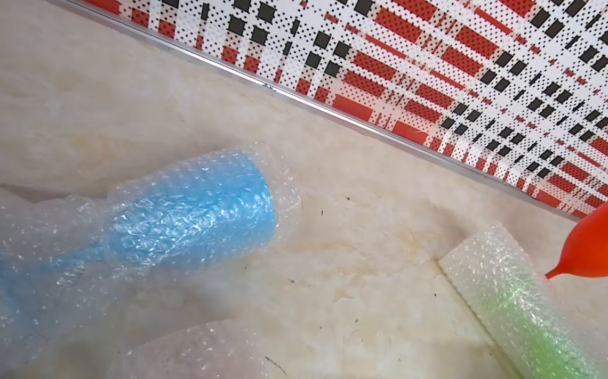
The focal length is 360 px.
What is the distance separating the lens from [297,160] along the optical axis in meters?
0.467

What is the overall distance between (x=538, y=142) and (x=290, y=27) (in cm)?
48.5

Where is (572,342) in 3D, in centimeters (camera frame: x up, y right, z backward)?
(-15.7, 29.5, -33.6)

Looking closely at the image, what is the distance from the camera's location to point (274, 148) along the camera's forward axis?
466 millimetres

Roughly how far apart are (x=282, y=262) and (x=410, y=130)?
380 mm

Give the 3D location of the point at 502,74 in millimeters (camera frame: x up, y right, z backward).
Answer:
(172, 316, -534)

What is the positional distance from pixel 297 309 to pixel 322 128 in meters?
0.260

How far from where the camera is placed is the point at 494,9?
0.466 m

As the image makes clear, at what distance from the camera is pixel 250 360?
0.231 meters

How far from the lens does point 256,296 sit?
0.342 m

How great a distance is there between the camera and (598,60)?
0.492 meters

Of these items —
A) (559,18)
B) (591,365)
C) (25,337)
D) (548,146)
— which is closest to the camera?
(25,337)

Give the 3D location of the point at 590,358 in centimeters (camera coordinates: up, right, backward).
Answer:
(-17.3, 31.3, -33.0)

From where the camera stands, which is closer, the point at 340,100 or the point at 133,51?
the point at 133,51

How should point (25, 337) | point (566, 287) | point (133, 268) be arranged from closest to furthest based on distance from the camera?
point (25, 337)
point (133, 268)
point (566, 287)

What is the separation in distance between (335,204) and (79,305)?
0.883 feet

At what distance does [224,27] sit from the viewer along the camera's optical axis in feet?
1.750

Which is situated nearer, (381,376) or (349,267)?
(381,376)

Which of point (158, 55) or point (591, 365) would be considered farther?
point (158, 55)

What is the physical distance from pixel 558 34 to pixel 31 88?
24.88 inches

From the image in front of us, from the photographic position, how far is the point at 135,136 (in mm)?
402

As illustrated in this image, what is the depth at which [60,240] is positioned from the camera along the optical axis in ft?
0.822

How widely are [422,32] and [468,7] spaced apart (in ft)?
0.221
